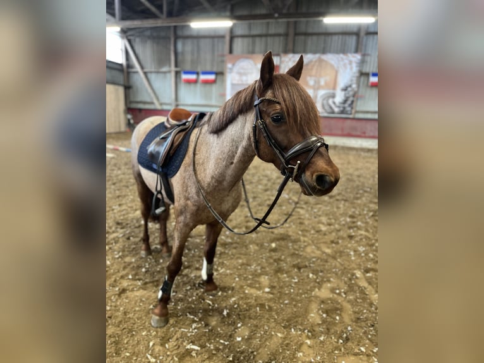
Weighing the horse against the bridle at (284, 166) for camera distance, the nearer is the bridle.
